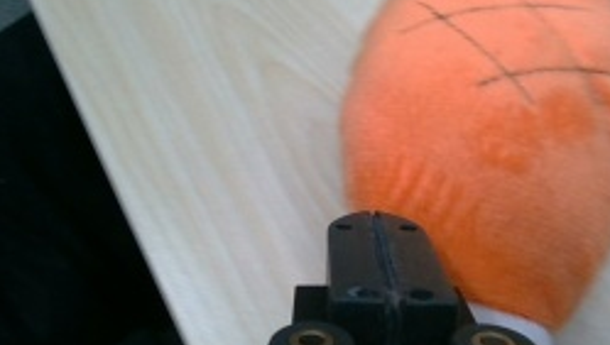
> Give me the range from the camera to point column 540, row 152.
The estimated depth of point column 540, row 152 from the camera is 11.6 centimetres.
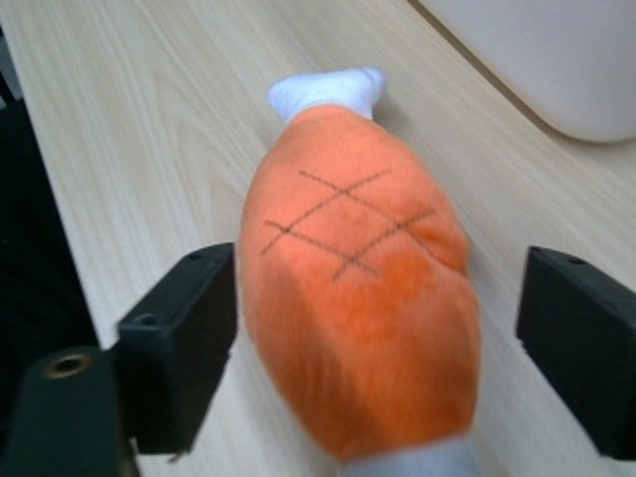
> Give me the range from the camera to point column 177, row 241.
The estimated depth of point column 177, row 241 from the camera is 19.3 centimetres.
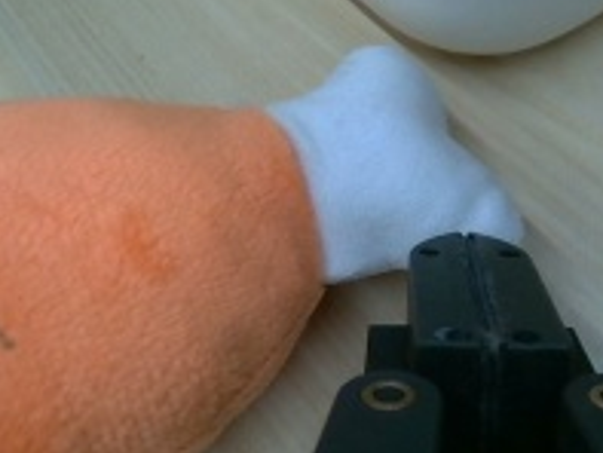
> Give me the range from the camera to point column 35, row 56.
The estimated depth of point column 35, row 56 from the camera is 17.9 centimetres.
